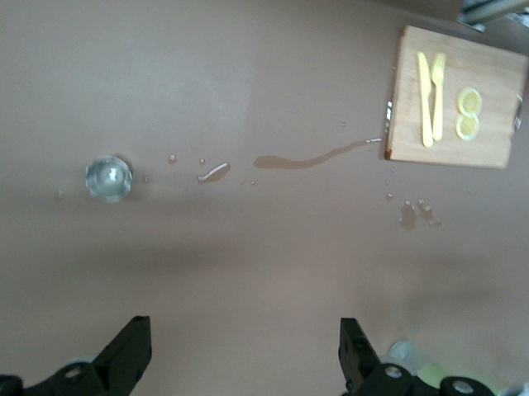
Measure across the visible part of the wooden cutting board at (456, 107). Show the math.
Actual size ~ 23.5 cm
Edges: (449, 164), (466, 40)
Size in the image = sqrt((466 - 449)**2 + (164 - 40)**2) = 125 px
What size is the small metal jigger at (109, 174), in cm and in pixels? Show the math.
Actual size ~ 6.7 cm
Edges: (109, 155), (109, 201)
Size in the image = 201 - 155 = 46 px
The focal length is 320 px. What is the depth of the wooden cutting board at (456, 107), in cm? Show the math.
Distance = focal length * actual size / size in the image = 320 * 23.5 / 125 = 60.2 cm
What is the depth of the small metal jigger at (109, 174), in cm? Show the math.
Distance = focal length * actual size / size in the image = 320 * 6.7 / 46 = 46.6 cm
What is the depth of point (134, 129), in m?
0.46
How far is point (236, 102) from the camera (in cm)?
50.0
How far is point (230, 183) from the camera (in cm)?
52.2
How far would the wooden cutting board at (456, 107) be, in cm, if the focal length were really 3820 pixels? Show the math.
Distance = focal length * actual size / size in the image = 3820 * 23.5 / 125 = 718.2 cm
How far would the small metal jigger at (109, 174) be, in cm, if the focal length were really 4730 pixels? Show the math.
Distance = focal length * actual size / size in the image = 4730 * 6.7 / 46 = 688.9 cm
